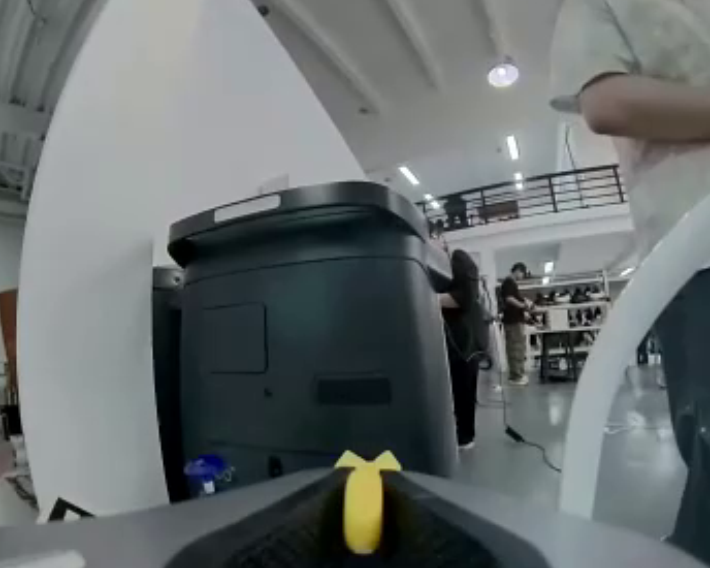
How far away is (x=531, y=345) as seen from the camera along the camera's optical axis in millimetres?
4192

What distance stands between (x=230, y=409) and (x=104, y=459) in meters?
0.249

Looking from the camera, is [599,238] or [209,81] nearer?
[209,81]

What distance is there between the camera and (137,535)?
4.4 cm

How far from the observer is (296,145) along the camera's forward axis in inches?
95.49

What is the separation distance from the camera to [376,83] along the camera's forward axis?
505.4cm

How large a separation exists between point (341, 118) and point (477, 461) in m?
5.949

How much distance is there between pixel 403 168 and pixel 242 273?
610.5cm

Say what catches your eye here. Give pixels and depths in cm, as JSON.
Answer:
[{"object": "brush", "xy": [360, 505], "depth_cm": 8.8}]

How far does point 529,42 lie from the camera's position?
3834 millimetres

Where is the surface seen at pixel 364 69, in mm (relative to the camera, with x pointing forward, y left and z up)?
(4783, -128, 3646)

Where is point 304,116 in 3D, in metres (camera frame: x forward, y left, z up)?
(2.588, 0.448, 1.473)

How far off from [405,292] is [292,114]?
8.111ft

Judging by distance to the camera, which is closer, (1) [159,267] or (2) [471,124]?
(1) [159,267]

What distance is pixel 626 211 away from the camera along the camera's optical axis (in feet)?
13.444

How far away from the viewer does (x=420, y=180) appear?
607.0 centimetres

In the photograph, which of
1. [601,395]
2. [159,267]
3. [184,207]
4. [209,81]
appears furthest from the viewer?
[209,81]

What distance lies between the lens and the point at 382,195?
0.475m
